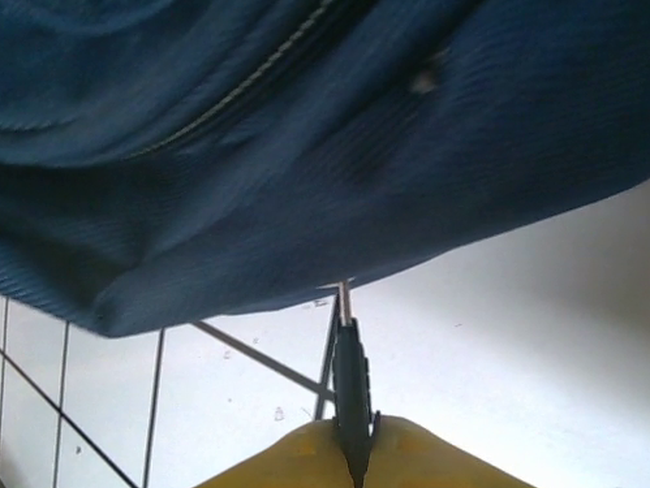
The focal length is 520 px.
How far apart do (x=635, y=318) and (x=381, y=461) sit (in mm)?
75

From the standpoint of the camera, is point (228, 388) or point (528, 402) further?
point (228, 388)

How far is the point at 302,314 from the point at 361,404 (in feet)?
0.322

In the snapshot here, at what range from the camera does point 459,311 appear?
0.141m

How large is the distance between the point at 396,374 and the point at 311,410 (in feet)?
0.129

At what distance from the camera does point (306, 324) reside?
0.179 meters

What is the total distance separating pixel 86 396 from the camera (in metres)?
0.294

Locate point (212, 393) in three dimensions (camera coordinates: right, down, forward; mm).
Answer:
(-47, 63, 215)

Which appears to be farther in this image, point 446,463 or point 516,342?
point 516,342

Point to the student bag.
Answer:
[257, 102]

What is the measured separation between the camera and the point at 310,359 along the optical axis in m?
0.178

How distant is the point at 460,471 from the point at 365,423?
0.018 metres

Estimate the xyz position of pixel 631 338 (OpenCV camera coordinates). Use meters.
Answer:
(0.069, 0.022, 0.112)

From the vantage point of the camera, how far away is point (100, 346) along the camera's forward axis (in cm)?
28.1

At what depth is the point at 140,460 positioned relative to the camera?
0.837 feet

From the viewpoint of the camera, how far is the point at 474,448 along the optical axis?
0.137m

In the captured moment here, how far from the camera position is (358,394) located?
84mm

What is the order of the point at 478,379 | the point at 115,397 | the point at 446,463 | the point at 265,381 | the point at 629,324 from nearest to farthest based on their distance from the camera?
the point at 446,463
the point at 629,324
the point at 478,379
the point at 265,381
the point at 115,397
